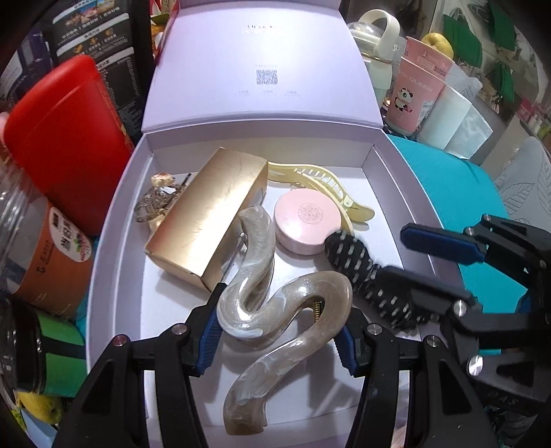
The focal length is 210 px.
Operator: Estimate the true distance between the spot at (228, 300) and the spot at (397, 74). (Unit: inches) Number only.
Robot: 15.2
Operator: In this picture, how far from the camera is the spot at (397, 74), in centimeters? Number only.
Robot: 22.6
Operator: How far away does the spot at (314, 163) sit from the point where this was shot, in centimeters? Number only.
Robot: 20.1
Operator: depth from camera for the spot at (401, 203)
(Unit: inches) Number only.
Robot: 6.2
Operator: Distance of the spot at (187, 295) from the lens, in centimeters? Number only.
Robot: 13.5
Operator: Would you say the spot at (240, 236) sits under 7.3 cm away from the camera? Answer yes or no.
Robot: no
